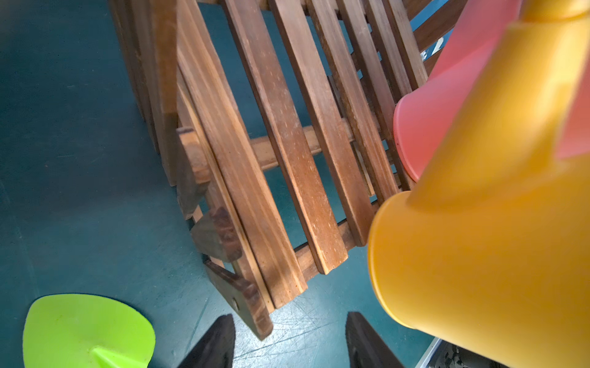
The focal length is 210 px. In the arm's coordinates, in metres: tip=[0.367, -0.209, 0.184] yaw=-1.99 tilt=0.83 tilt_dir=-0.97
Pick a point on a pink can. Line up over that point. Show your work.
Pink can: pixel (424, 134)
Where the gripper would land: (273, 300)
Error right in the image: about 0.126 m
Error up in the image: about 0.112 m
Image right, in the arm's axes = (cos(yaw), sin(yaw)) = (cos(-1.99), sin(-1.99)) = (-0.407, -0.913)
Image up, in the arm's axes = (-sin(yaw), cos(yaw)) = (0.913, -0.407)
Move = error right * image right + error up * image up = 0.126 * (-0.407, -0.913) + 0.112 * (0.913, -0.407) = (0.051, -0.161) m
Target = tip + move = (0.367, -0.209) + (0.051, -0.161) = (0.418, -0.370) m
Distance to move = sqrt(0.051^2 + (-0.161)^2) = 0.169 m
Lined up before moving (within 0.02 m)? 0.169 >= 0.02, so no
